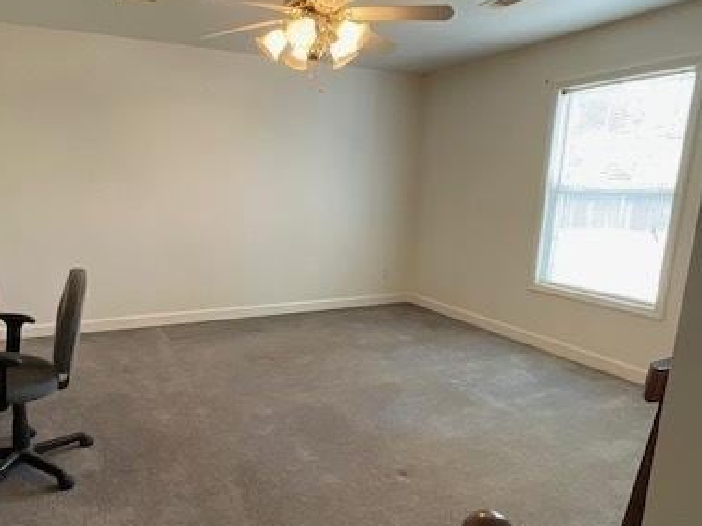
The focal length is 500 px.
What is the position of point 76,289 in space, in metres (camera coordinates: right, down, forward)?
(-1.21, 0.12, 1.99)

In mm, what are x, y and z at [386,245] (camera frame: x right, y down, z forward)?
(334, -197, 5757)

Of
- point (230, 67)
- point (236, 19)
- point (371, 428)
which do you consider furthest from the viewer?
point (230, 67)

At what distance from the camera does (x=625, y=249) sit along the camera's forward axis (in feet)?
13.6

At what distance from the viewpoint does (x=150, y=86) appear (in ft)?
13.3

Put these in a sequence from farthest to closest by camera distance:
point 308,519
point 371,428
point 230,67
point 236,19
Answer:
point 230,67, point 236,19, point 371,428, point 308,519

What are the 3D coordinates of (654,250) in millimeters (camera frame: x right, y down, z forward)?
(2063, -81, 3960)

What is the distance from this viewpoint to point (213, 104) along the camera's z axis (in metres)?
4.38

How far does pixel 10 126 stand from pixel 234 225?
6.75 feet

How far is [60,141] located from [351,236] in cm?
301

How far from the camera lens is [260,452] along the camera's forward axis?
8.25 feet

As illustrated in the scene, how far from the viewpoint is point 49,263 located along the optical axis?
3.80 m

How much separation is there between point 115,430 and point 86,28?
9.99 ft

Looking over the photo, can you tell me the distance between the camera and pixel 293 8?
254 centimetres

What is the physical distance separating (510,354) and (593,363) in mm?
578

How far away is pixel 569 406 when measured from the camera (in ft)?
11.4

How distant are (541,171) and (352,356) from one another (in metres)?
2.23

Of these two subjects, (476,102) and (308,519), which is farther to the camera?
(476,102)

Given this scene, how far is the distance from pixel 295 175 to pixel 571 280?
8.52 feet

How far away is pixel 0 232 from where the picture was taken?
3.56 m

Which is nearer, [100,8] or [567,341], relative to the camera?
[100,8]

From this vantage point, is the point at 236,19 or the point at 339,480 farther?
the point at 236,19

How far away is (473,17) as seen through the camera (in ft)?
12.3
